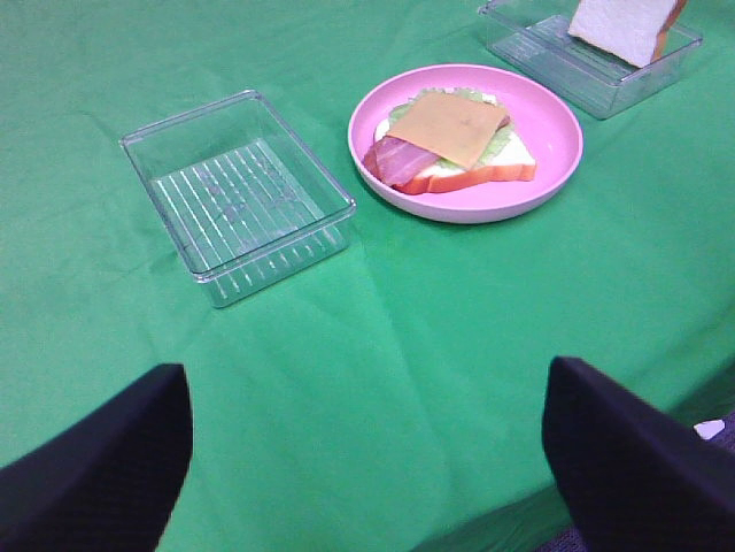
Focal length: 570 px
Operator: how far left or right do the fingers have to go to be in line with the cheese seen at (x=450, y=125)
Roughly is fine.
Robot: 8 cm to the right.
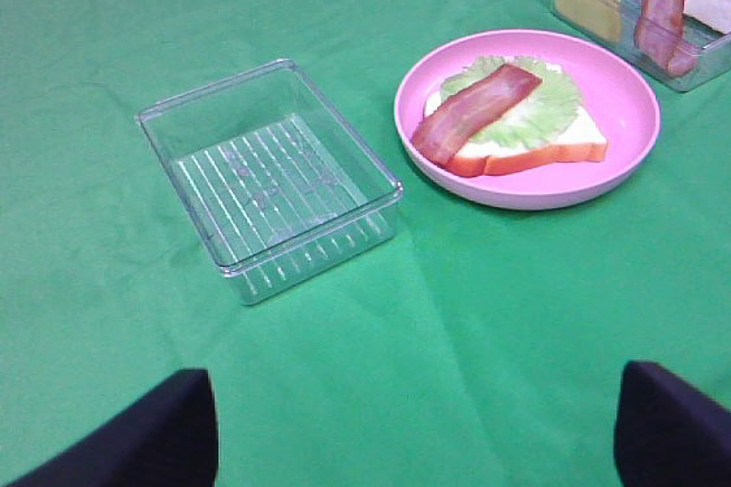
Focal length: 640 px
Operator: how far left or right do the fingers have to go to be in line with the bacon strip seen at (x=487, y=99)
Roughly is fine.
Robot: 7 cm to the right.
